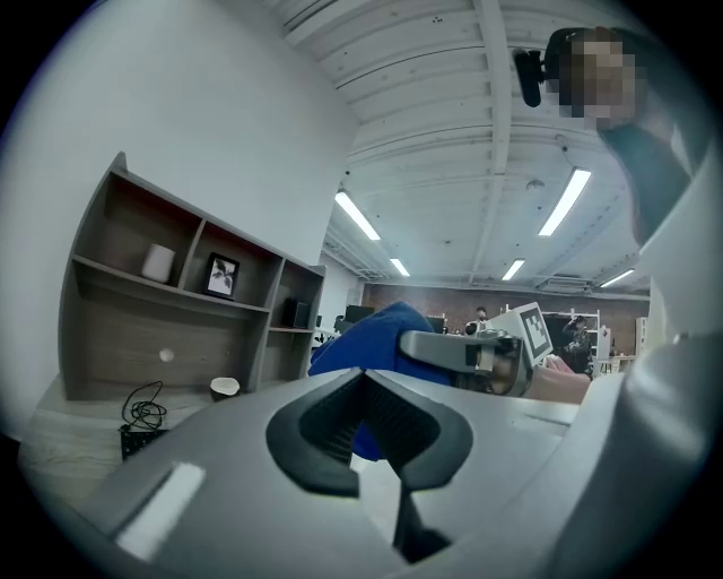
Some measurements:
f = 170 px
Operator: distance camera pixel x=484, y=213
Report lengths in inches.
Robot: 89.9 inches.
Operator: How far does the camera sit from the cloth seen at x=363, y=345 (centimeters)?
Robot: 15.5 centimeters.
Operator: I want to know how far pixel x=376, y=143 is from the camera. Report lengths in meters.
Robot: 1.629 meters.
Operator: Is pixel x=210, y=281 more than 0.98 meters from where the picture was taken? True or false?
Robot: False.
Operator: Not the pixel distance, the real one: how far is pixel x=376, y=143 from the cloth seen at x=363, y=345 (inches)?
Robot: 90.1 inches.
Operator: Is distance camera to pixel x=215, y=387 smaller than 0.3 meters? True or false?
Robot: False.
